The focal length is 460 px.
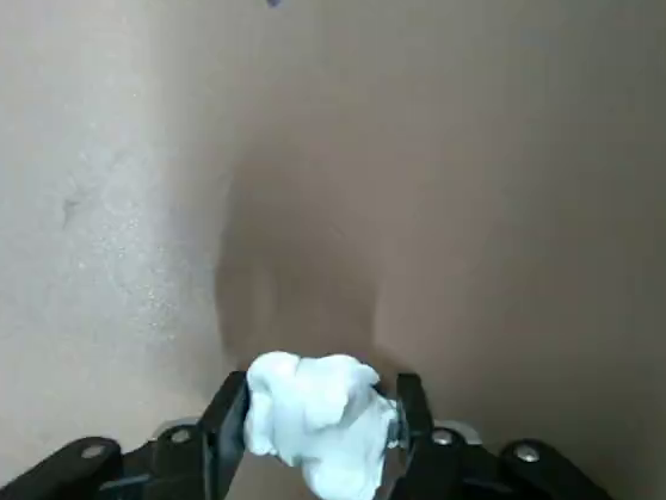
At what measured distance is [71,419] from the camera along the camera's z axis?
17.0 cm

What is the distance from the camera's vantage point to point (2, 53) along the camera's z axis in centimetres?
13.2

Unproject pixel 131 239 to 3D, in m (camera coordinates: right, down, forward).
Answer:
(-0.062, -0.003, 0.146)

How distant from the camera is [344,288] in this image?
0.14 metres

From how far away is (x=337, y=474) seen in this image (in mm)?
126

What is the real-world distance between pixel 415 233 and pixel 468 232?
16 millimetres

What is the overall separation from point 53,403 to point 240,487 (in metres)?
0.07

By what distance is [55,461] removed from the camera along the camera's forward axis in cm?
10.1

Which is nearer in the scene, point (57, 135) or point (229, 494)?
point (57, 135)

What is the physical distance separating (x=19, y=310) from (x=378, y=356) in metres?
0.12

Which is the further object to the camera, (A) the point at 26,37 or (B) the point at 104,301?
(B) the point at 104,301

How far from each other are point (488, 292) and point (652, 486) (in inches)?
3.80

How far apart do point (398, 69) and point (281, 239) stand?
0.06 metres

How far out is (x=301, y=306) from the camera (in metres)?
0.15

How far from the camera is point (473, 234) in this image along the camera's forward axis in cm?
13.6

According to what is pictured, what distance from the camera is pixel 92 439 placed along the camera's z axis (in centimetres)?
10.7

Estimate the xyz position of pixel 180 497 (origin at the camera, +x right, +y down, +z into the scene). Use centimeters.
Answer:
(-2.6, 4.2, 8.0)

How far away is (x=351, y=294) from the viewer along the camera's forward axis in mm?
145

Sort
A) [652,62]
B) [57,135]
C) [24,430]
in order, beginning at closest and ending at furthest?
[652,62], [57,135], [24,430]

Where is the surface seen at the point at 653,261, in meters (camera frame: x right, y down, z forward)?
(0.096, 0.004, 0.134)

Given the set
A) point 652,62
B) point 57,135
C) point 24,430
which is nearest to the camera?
point 652,62

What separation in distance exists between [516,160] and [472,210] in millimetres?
19

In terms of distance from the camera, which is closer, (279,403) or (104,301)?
(279,403)
